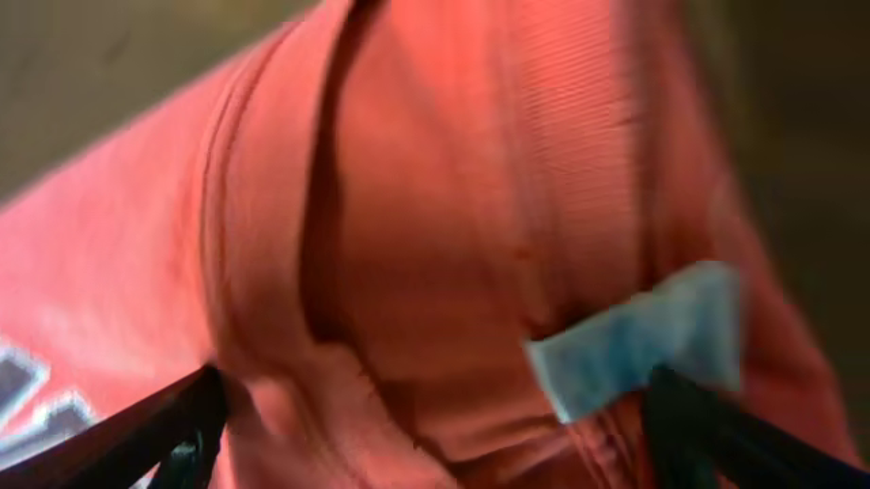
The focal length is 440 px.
[request] How much should the end effector move right or left, up or down, and forward or back to get to the red fabric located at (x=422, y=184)? I need it in meters.
[reply] 0.002 metres left, 0.041 metres up and 0.026 metres forward
